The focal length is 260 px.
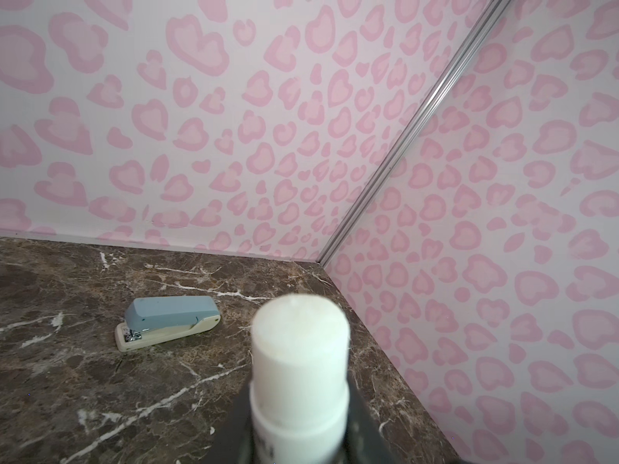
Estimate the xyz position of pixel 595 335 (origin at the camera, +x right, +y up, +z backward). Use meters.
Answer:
(0.550, -0.186, -0.529)

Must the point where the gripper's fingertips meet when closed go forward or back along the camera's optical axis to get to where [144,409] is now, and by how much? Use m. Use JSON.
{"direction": "forward", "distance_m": 0.227}

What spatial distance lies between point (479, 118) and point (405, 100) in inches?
7.58

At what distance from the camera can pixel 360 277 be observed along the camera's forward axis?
876 millimetres

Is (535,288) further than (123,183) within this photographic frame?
Yes

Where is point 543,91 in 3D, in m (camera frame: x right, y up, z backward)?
(0.537, 0.301, -0.626)

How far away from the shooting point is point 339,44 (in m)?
0.547

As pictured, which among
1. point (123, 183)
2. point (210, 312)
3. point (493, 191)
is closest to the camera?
point (210, 312)

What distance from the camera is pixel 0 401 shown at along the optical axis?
0.254 m

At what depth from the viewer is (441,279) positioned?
71.5cm

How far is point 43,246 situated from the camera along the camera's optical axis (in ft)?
1.319

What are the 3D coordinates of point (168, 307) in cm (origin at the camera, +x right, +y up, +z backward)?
(-21.1, -10.6, -37.8)

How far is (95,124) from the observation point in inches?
15.61

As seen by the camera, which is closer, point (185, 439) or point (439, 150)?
point (185, 439)

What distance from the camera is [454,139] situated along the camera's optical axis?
0.736 m

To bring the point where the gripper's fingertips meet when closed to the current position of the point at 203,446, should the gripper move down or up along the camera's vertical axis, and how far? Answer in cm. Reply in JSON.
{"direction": "down", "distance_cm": 20.8}

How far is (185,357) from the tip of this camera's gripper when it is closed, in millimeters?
385

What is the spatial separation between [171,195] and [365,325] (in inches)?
23.97

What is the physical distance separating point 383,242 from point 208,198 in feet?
1.770

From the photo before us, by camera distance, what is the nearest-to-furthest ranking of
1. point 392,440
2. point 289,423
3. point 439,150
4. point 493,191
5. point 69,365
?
point 289,423
point 69,365
point 392,440
point 493,191
point 439,150

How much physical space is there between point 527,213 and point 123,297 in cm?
84.2

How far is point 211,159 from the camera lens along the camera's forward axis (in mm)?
535

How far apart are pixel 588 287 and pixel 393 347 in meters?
0.441

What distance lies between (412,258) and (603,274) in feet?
1.181

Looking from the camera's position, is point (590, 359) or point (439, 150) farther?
point (439, 150)

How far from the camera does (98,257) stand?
1.461ft

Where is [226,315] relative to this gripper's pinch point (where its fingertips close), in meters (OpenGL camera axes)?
(-0.161, -0.105, -0.414)
